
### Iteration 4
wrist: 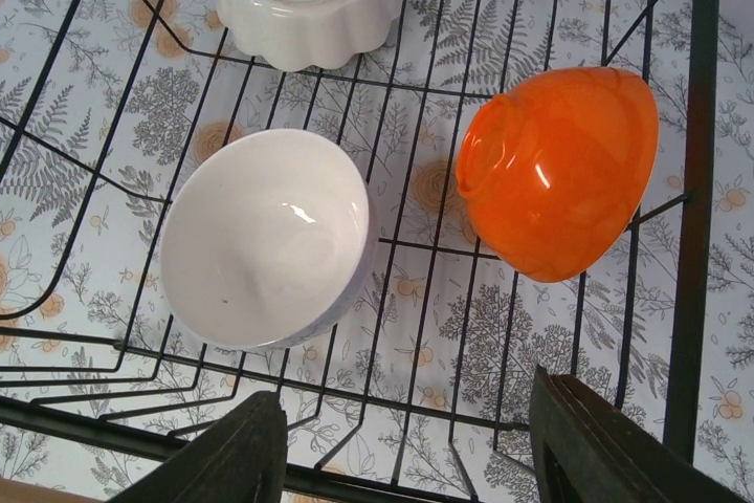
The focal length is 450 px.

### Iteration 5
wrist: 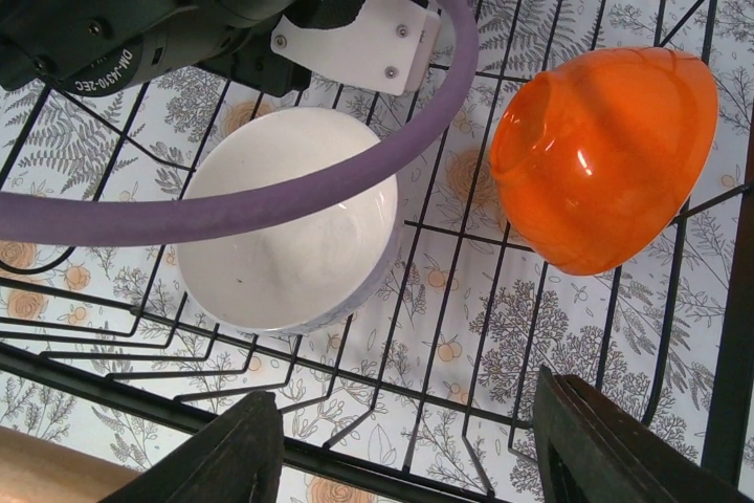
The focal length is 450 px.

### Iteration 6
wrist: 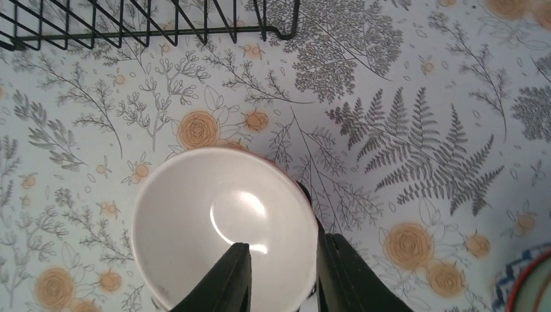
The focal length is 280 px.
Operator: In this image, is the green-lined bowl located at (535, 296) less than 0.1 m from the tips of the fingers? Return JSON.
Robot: {"estimate": false}
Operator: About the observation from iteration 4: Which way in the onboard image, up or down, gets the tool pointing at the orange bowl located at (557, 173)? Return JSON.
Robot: {"estimate": "up"}
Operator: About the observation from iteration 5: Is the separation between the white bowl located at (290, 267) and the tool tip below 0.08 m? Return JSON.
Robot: {"estimate": false}
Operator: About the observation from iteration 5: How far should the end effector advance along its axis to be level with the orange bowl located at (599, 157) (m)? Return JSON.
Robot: {"estimate_m": 0.118}
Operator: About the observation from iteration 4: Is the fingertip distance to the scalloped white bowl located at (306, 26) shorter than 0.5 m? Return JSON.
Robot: {"estimate": true}
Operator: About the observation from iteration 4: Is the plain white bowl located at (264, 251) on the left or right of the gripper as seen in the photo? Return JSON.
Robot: {"estimate": "left"}
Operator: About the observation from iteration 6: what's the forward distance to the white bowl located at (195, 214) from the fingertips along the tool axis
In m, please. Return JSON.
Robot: {"estimate_m": 0.098}
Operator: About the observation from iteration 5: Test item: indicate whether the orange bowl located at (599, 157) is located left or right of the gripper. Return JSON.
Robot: {"estimate": "right"}
